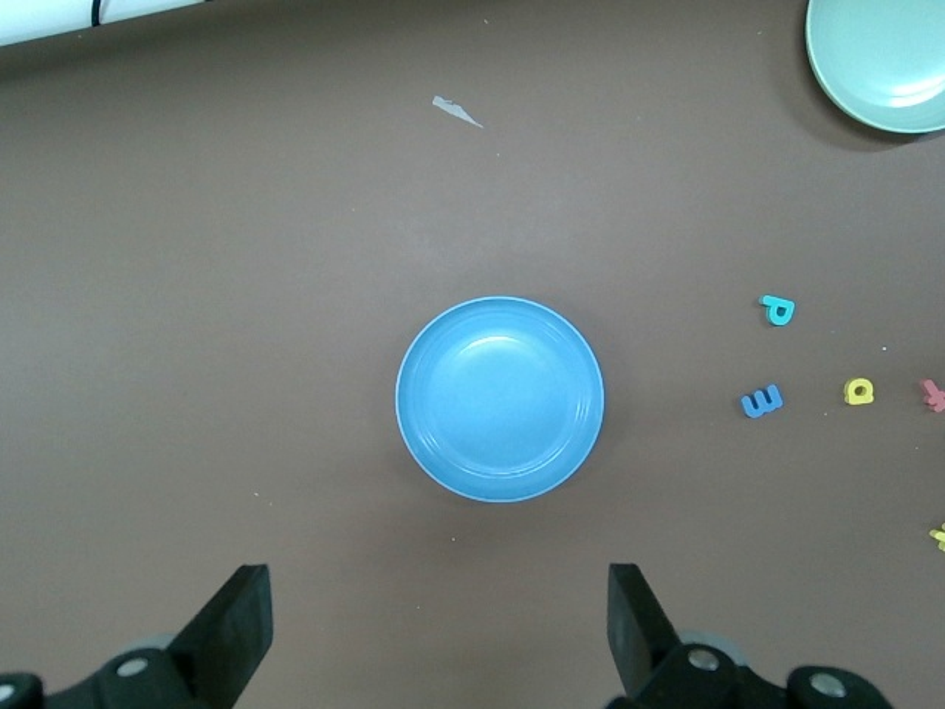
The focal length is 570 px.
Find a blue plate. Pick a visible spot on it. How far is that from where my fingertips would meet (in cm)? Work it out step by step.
Where the fingertips would meet: at (441, 577), depth ≈ 16.4 cm
Blue plate: at (501, 398), depth ≈ 55.9 cm
Forward = object depth − fingertip depth = 55.9 − 16.4 = 39.5 cm
Right of the fingertips ≈ 3.4 cm
Down from the fingertips ≈ -2.6 cm
Total distance = √(forward² + right² + down²) = √(39.5² + 3.4² + (-2.6)²) = 39.7 cm
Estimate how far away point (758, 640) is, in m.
0.578
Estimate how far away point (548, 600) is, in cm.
58.1
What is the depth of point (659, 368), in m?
0.560
